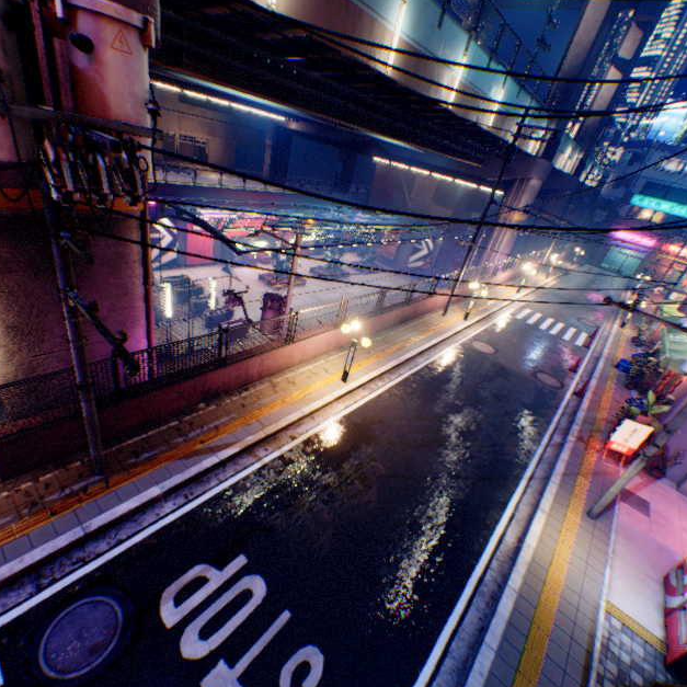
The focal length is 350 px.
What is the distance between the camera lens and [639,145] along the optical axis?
154 feet

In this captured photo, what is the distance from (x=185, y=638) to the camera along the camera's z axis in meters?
5.56

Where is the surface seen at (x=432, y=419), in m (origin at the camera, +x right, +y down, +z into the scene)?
(3.01, 2.57, 11.89)

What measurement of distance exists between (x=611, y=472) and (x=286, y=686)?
1121 cm

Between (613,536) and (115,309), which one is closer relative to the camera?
(115,309)

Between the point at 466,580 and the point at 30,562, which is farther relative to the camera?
the point at 466,580

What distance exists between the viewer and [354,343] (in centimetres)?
1143

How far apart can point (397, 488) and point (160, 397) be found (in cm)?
639

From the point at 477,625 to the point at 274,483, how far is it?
16.3 feet

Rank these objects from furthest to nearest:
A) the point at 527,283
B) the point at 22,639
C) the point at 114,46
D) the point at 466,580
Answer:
the point at 527,283
the point at 466,580
the point at 22,639
the point at 114,46

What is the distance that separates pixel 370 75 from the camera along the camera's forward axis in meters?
13.8

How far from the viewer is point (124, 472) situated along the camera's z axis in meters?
7.49

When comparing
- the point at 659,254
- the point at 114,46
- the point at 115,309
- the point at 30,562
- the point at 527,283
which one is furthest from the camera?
the point at 527,283

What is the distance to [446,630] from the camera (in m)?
6.50

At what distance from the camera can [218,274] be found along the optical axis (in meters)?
33.1

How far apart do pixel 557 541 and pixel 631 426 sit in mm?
5070

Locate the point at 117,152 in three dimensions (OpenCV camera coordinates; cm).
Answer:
(-205, -173, 318)

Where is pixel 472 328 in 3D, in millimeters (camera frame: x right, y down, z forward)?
(7290, -858, 19848)

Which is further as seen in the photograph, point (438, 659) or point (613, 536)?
point (613, 536)

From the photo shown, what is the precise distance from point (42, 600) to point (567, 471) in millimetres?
12831

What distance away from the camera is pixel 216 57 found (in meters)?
10.8

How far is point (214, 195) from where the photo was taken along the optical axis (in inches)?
1236

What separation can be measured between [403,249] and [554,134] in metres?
32.2
